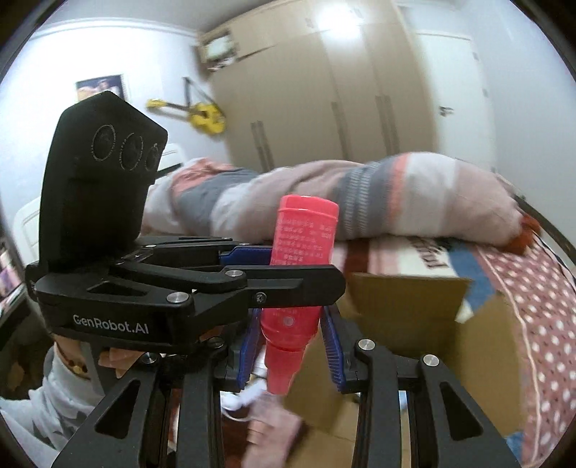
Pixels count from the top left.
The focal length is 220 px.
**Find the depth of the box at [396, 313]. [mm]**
In this image, the depth of the box at [396, 313] is roughly 218 millimeters.

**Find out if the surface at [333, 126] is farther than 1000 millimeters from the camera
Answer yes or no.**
Yes.

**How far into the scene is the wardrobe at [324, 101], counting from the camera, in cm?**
The wardrobe at [324, 101] lies at roughly 169 centimeters from the camera.

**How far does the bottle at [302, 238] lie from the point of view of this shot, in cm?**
In camera coordinates, the bottle at [302, 238] has a depth of 10 centimeters.

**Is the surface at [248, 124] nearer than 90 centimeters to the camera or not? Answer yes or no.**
No.

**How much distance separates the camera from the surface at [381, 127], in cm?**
The camera is separated from the surface at [381, 127] by 166 centimeters.

